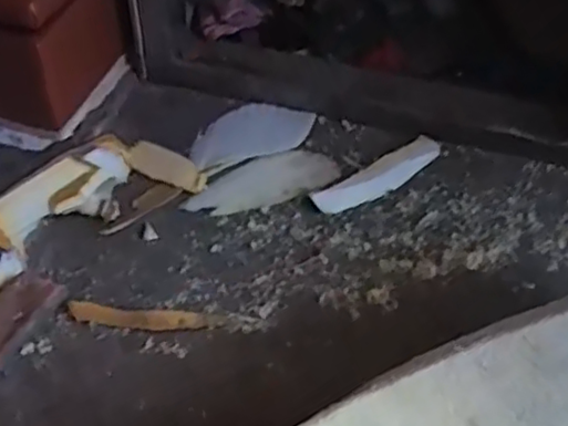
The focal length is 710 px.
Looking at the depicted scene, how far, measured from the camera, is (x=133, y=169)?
0.819 m

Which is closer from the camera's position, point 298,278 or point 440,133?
point 298,278

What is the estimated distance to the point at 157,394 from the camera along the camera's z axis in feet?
2.118

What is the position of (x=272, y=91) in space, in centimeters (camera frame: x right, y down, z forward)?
(-1.5, -16.0, 93.6)

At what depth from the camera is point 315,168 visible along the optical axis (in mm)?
835

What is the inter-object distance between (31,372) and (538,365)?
0.442 m

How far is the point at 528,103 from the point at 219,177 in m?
0.372

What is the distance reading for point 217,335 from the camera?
0.685 metres

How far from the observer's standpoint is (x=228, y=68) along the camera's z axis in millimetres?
943

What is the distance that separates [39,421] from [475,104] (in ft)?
1.982

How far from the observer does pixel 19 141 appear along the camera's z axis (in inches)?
32.65

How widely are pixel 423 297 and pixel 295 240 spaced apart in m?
0.146

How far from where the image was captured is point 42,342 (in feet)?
2.197

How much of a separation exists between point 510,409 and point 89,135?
0.568 metres

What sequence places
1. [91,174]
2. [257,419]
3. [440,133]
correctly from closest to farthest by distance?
[257,419], [91,174], [440,133]

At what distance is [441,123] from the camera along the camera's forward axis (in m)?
0.888

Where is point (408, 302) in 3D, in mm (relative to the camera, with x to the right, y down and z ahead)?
(124, 90, 719)

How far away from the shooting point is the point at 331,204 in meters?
0.799

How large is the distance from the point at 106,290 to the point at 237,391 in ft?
0.575

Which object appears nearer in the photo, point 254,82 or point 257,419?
point 257,419

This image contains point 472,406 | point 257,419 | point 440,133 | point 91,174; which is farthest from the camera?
point 440,133

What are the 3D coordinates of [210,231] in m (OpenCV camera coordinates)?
(-0.079, 0.020, 0.768)

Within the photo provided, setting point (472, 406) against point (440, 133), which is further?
point (440, 133)
